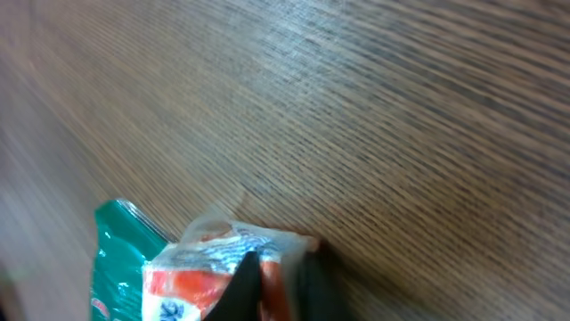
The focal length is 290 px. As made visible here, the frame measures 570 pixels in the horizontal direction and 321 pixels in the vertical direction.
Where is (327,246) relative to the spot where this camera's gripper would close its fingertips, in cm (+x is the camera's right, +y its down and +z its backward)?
(1.5, -0.5, -0.3)

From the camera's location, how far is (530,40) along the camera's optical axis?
0.208 feet

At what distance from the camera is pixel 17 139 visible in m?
0.248

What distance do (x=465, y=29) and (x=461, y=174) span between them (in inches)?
1.40

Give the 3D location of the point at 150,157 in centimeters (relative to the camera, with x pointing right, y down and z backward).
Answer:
(-6.6, -0.1, -14.6)

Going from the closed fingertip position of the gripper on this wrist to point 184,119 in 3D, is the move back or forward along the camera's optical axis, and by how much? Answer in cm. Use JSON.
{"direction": "forward", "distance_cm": 3.3}

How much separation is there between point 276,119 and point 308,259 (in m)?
0.047

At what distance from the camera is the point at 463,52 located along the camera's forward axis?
7.0cm

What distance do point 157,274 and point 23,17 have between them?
0.226 metres

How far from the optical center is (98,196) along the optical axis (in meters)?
0.182

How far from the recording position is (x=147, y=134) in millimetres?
145

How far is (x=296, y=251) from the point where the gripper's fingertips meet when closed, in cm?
0.9

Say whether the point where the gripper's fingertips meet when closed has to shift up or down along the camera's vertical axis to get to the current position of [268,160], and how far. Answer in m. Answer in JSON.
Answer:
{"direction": "up", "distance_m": 0.034}

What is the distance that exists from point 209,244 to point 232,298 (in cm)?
4.2

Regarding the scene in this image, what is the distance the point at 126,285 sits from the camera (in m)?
0.154

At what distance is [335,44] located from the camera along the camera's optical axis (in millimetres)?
87

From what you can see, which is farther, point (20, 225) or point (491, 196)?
point (20, 225)

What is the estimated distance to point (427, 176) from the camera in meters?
0.078

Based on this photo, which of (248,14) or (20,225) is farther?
(20,225)

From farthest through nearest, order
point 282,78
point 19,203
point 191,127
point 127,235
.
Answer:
1. point 19,203
2. point 127,235
3. point 191,127
4. point 282,78

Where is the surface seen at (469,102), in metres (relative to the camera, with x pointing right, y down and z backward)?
(0.046, -0.014, -0.071)

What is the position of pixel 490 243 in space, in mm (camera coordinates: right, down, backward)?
(53, 21, -72)

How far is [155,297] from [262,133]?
71 millimetres

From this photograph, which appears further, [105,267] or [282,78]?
[105,267]

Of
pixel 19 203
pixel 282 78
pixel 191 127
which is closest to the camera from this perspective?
pixel 282 78

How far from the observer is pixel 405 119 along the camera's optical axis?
0.260 feet

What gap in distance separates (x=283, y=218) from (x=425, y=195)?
4.9 cm
